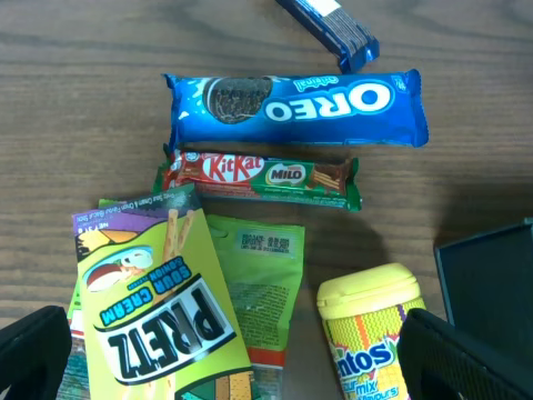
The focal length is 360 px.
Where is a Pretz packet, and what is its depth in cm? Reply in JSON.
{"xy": [166, 349], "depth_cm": 18.4}
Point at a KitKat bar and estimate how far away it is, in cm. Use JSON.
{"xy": [227, 176], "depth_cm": 23.9}
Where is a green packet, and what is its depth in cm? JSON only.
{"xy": [259, 248], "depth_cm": 24.2}
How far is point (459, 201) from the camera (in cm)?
26.0
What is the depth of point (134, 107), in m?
0.277
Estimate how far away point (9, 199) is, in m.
0.253
